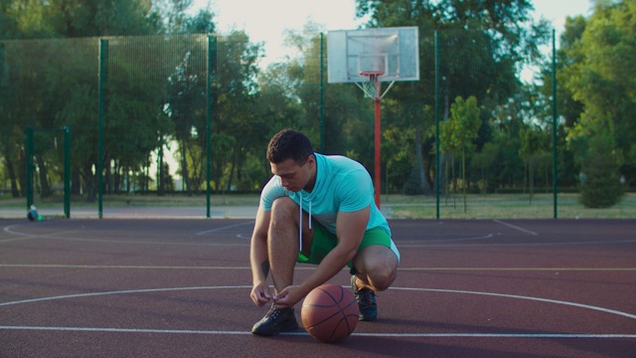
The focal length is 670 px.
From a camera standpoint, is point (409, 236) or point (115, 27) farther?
point (115, 27)

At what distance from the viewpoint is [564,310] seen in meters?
4.84

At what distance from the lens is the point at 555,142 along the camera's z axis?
1614 centimetres

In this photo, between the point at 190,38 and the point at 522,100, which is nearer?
the point at 190,38

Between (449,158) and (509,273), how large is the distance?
17160mm

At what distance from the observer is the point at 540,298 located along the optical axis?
5.37 m

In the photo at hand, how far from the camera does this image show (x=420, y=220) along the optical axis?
53.7 feet

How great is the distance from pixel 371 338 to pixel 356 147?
16.9m

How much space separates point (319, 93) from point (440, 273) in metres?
11.8

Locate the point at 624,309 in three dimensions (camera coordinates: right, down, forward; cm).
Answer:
(223, 95, 486)

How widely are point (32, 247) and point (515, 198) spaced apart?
12.9 meters

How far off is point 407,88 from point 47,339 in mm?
15447

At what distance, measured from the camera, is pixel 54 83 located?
66.8 ft

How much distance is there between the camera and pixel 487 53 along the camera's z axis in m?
16.9

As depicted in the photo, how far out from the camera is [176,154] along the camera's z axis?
2086 centimetres

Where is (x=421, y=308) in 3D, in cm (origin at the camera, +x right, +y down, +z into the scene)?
(77, 96, 495)

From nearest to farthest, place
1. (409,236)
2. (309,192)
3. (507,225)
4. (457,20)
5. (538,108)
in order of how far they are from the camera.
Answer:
(309,192)
(409,236)
(507,225)
(457,20)
(538,108)

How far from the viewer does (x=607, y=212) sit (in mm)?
19109

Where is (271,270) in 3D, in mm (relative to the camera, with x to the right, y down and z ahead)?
(-283, 563, 4094)

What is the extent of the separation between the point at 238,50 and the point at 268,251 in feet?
44.3

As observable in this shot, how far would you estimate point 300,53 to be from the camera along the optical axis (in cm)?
1839

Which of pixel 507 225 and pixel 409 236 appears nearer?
pixel 409 236

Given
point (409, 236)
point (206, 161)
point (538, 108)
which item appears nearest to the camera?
point (409, 236)
